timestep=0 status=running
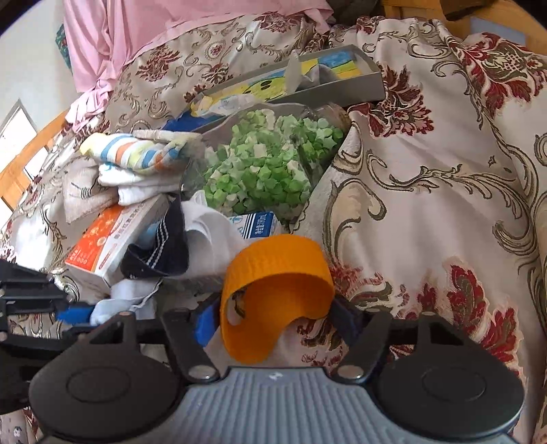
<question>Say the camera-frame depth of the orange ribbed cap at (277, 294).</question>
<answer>5.3in</answer>
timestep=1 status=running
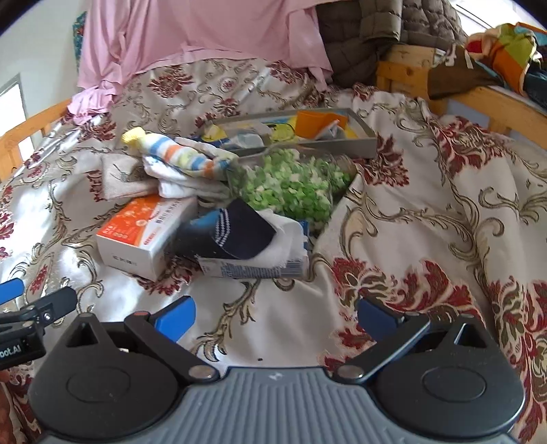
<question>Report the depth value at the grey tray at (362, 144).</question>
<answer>14.6in</answer>
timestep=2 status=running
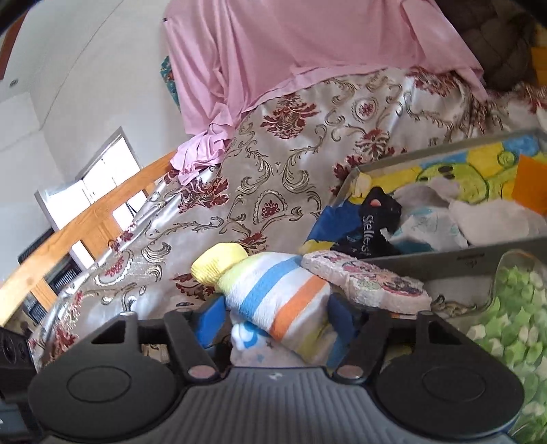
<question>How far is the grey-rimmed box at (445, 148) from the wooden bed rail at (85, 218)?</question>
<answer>30.7in</answer>
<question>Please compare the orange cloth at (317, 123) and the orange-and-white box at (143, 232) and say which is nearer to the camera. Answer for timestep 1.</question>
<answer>the orange-and-white box</answer>
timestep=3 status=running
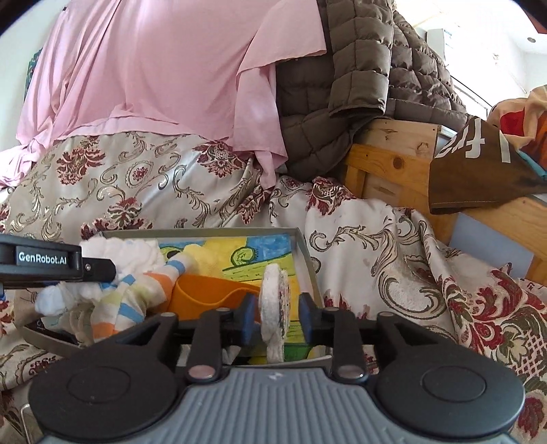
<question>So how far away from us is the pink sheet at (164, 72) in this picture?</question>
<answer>28.0in</answer>
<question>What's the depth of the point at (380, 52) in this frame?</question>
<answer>15.9in</answer>
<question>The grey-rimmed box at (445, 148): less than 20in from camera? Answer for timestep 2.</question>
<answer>yep</answer>
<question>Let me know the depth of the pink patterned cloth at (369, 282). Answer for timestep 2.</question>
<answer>5.2in</answer>
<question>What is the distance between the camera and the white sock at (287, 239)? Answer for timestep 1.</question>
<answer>9.1in</answer>
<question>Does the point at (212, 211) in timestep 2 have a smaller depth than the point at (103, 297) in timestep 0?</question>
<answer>nope</answer>
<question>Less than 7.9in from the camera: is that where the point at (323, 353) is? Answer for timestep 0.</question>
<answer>yep</answer>
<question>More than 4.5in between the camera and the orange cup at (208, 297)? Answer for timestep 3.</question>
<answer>yep</answer>
